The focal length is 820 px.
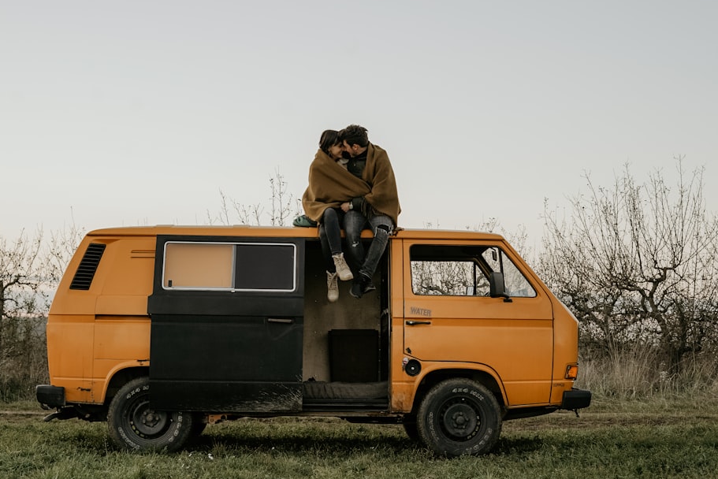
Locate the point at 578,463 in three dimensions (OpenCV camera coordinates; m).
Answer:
(2.11, 2.16, 7.92)

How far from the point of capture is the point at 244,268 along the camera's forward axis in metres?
8.39

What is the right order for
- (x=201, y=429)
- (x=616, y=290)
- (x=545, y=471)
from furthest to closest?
(x=616, y=290) → (x=201, y=429) → (x=545, y=471)

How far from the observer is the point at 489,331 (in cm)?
841

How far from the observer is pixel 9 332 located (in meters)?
16.0

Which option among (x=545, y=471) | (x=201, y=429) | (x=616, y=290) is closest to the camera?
(x=545, y=471)

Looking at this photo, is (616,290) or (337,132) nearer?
(337,132)

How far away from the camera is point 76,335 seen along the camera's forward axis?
26.9ft

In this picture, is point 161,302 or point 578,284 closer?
point 161,302

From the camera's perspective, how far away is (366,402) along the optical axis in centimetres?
852

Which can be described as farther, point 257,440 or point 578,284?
point 578,284

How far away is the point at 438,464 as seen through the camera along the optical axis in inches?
315

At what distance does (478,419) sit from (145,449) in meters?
3.42

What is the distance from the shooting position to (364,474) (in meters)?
7.52

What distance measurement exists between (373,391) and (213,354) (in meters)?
1.71

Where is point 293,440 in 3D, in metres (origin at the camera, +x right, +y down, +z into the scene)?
(-0.79, 2.42, 9.88)

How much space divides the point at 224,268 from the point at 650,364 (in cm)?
1045

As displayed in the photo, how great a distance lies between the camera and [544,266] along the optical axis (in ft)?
60.5

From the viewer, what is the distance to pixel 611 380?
1477 cm

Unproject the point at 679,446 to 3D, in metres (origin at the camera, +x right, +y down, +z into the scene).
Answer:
(3.44, 2.22, 8.81)

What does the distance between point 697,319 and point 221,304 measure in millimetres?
11759

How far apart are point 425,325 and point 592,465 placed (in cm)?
207

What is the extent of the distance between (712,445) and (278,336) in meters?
4.81
